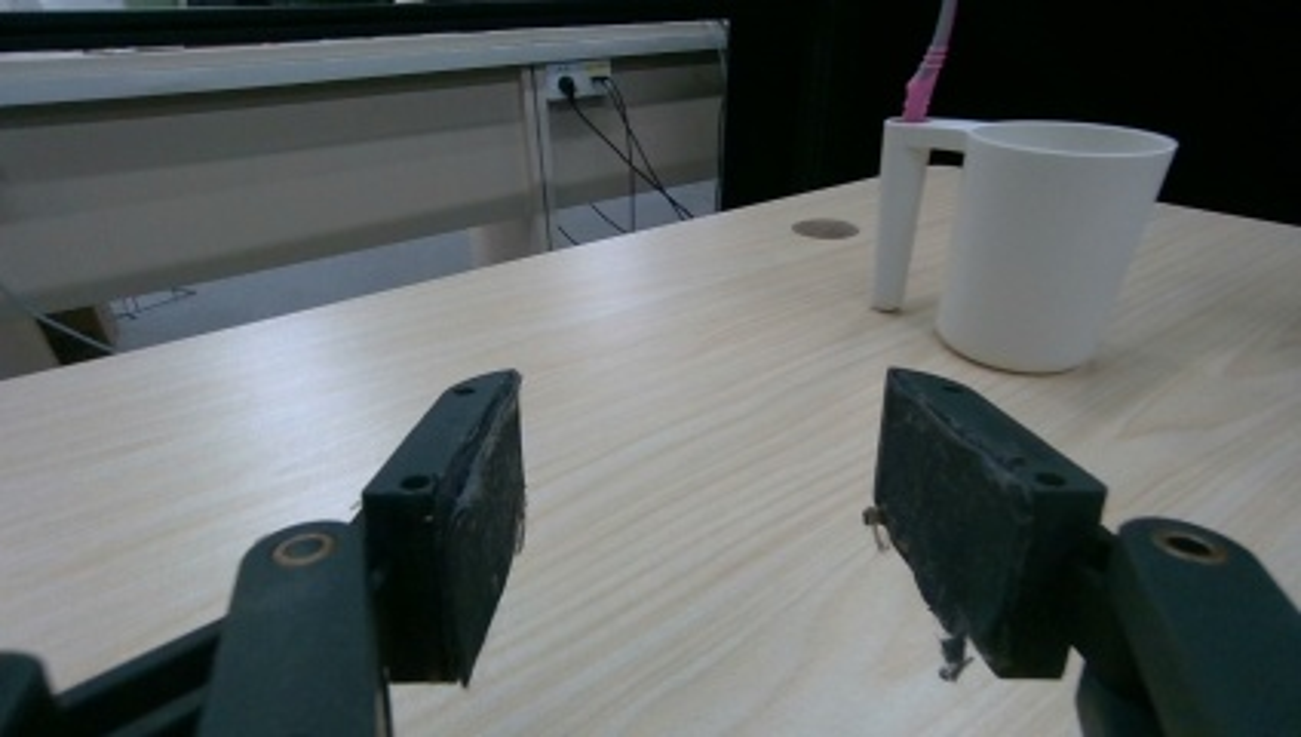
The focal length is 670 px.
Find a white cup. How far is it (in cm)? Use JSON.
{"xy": [1063, 179], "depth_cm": 25.2}
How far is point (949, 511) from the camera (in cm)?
8.3
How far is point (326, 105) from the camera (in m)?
1.289
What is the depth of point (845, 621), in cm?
18.6
